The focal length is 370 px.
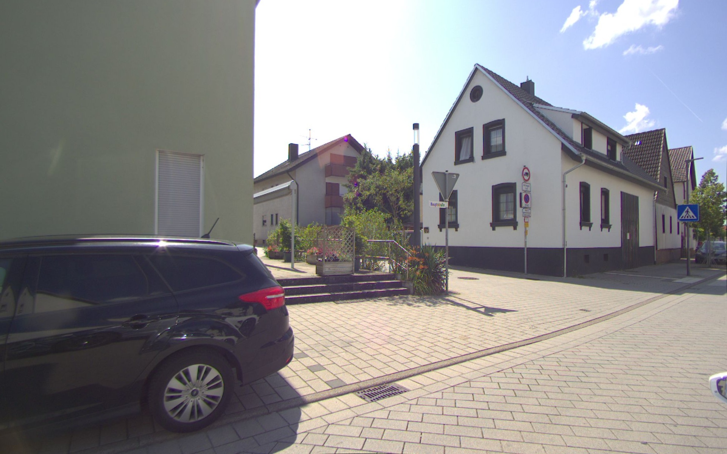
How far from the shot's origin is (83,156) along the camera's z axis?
5979mm

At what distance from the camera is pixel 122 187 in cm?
627

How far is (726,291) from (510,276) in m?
5.82

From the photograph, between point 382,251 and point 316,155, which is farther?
point 316,155

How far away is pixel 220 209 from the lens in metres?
7.12

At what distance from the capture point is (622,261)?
65.8 ft

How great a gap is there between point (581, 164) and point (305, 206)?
77.4 ft

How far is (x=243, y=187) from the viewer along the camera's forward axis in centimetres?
733

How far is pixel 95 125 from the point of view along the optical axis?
6.07 metres

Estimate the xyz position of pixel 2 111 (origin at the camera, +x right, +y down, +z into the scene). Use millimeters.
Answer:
(-5324, -1663, 5458)

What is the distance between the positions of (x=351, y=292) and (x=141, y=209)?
4.58 m

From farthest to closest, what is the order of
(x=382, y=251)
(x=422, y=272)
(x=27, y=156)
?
1. (x=382, y=251)
2. (x=422, y=272)
3. (x=27, y=156)

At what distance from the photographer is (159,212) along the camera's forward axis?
6769mm

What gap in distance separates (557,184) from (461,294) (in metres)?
8.08

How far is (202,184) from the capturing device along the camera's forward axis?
697 centimetres

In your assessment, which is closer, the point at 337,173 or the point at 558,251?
the point at 558,251

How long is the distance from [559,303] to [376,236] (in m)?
5.37

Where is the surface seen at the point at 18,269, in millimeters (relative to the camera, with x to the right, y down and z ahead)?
(-2353, 263, 2524)

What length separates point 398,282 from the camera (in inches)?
387

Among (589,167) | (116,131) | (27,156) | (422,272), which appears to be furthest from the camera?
(589,167)

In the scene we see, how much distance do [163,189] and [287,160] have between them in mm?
33630

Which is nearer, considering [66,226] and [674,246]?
[66,226]

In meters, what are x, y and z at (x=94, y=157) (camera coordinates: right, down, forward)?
(-4.42, -1.12, 6.06)
